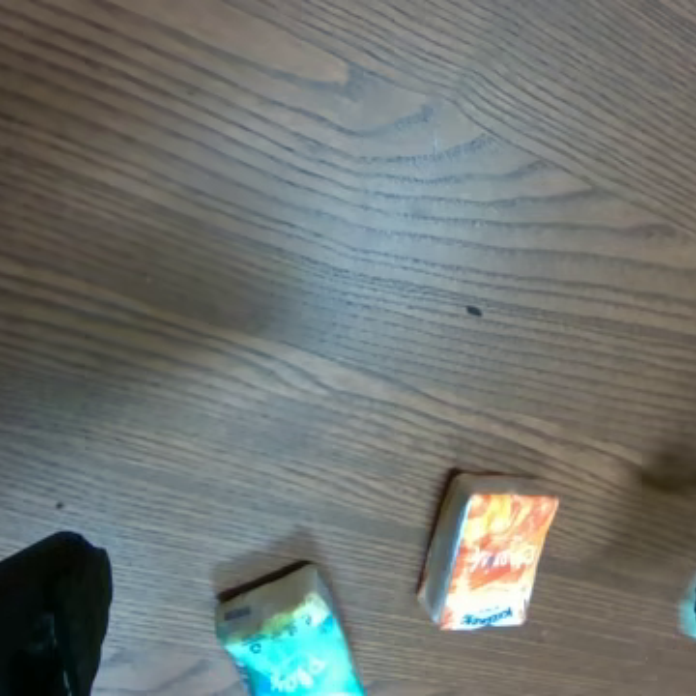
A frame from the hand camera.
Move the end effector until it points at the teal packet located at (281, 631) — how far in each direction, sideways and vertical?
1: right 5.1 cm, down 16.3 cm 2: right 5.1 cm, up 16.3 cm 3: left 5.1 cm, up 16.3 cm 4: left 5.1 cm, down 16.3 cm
4
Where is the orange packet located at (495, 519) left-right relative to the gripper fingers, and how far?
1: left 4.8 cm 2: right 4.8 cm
2
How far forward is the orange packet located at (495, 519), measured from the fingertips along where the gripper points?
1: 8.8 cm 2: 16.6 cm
2
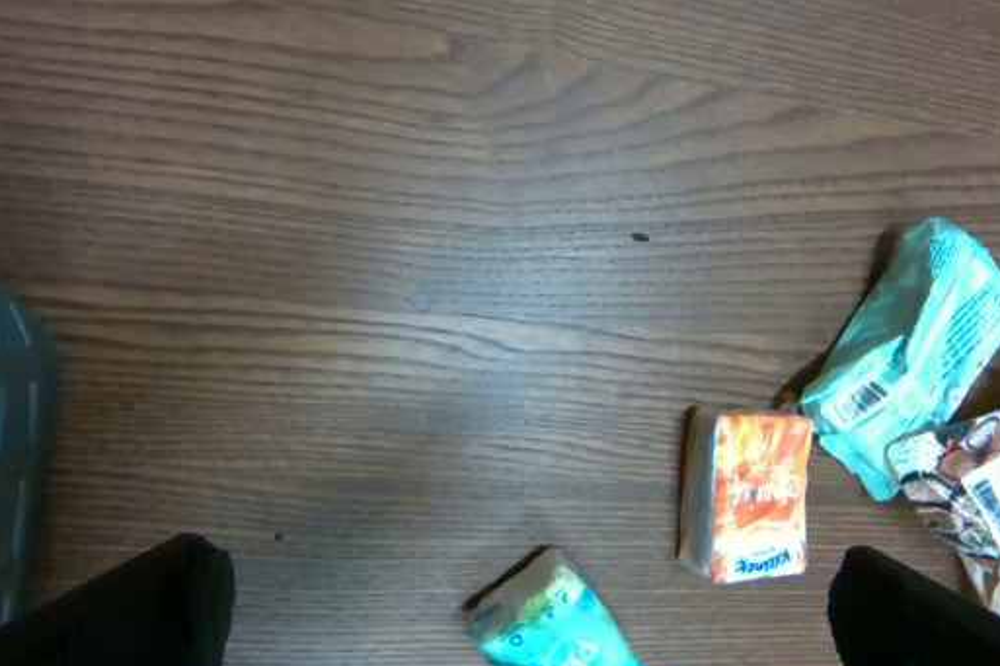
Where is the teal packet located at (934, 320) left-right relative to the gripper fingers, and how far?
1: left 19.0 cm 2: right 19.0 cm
2
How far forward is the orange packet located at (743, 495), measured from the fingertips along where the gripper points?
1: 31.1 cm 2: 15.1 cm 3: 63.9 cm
2
